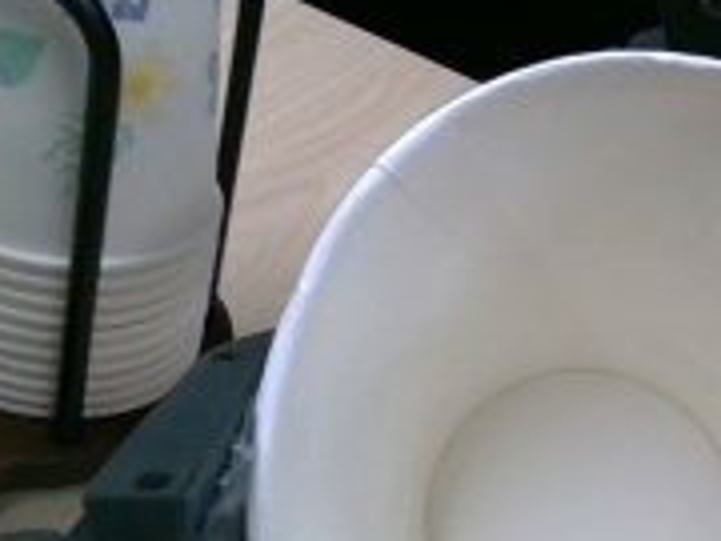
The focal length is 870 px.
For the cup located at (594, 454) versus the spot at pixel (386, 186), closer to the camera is the spot at pixel (386, 186).
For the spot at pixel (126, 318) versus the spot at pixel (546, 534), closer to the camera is the spot at pixel (546, 534).
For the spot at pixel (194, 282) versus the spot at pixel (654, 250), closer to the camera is the spot at pixel (654, 250).
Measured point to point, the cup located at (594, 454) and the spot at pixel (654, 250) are 1 inch apart.
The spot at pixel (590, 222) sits 4 inches from the camera.
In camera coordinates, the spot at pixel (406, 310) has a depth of 4 inches.
